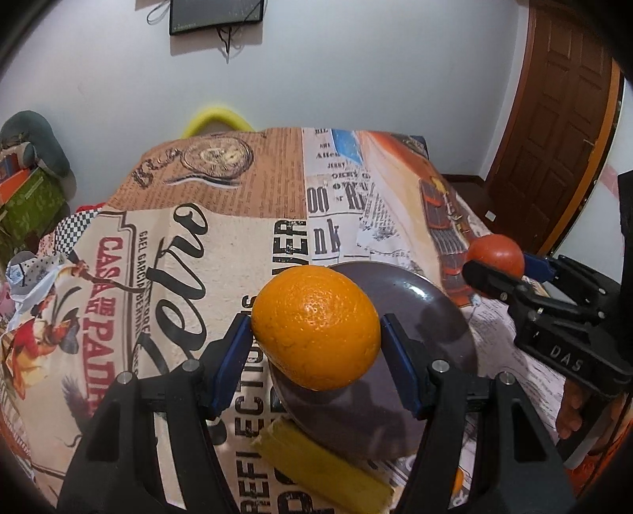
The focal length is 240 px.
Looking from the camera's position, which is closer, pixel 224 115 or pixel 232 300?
pixel 232 300

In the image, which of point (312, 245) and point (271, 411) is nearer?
point (271, 411)

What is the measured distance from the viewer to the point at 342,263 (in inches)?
10.80

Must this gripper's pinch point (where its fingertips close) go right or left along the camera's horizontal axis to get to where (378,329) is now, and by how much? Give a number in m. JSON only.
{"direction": "right", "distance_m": 0.028}

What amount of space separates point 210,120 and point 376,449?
3.993 feet

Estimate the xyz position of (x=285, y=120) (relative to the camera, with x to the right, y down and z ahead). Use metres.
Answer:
(-0.160, -0.671, 1.081)

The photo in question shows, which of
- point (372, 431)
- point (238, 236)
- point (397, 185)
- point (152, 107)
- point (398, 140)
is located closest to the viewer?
point (372, 431)

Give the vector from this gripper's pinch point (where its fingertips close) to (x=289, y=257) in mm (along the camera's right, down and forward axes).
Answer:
(-31, -31, 144)

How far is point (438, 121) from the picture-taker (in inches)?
51.44

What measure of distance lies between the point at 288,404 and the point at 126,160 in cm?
133.7

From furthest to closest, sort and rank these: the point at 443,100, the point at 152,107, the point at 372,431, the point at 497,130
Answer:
the point at 497,130, the point at 443,100, the point at 152,107, the point at 372,431

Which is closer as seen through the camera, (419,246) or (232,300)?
(232,300)

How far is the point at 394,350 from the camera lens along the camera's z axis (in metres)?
0.091

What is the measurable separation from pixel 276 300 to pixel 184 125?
1195 mm

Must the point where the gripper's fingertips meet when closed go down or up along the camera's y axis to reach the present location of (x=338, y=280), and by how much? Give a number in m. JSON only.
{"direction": "up", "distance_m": 0.023}

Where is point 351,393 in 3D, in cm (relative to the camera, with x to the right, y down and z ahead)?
(2.8, 11.2, 17.3)

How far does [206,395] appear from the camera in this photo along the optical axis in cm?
6.3

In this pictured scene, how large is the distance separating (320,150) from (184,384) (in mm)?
445

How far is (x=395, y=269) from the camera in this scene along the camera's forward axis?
254mm

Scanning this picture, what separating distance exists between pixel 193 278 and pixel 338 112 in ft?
3.956

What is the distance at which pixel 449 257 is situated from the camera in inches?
11.40

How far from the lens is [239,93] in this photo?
904 millimetres

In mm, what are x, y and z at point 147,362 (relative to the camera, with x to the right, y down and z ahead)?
(-149, 94, 160)

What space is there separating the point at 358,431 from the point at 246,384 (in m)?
0.096

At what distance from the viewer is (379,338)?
0.104m

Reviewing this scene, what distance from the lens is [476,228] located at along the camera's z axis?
0.364 metres

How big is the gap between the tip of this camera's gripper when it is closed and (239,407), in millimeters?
108
